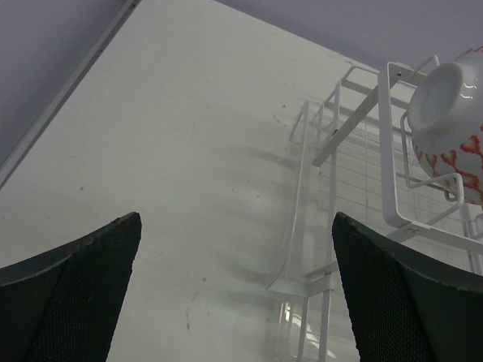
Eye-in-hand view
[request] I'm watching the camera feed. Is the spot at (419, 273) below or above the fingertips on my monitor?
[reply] Below.
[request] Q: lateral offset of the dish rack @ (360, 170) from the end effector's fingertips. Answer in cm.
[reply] 19.8 to the right
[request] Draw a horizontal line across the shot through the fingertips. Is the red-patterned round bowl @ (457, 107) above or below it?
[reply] Above.
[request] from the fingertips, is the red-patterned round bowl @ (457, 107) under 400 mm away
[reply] Yes.
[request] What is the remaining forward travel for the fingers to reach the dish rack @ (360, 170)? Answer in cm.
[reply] 29.4
